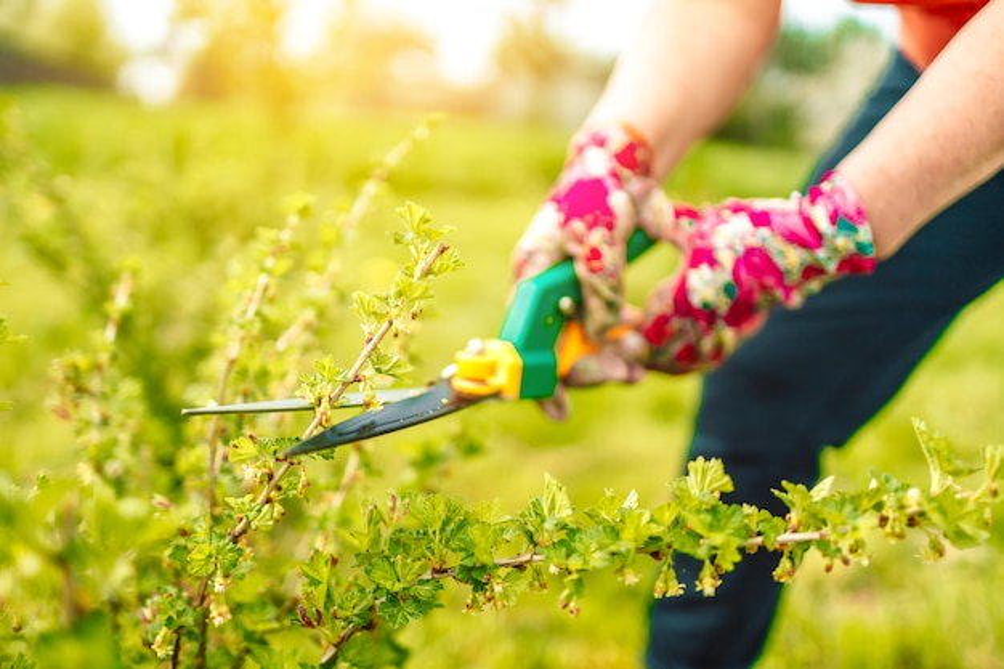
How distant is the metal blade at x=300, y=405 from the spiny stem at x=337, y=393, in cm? About 7.2 centimetres.
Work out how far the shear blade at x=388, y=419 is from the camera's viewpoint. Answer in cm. Around 82.9 centimetres.
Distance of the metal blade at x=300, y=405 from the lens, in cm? Somewhere near 80.4 centimetres.
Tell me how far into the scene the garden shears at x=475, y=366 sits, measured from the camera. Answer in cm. The depth is 90.3 centimetres.
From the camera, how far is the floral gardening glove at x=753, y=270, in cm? I'd say 97.1 centimetres.
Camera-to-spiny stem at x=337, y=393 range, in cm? The spiny stem at x=337, y=393 sits about 73.8 centimetres away.
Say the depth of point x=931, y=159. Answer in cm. I'd say 88.4 centimetres.
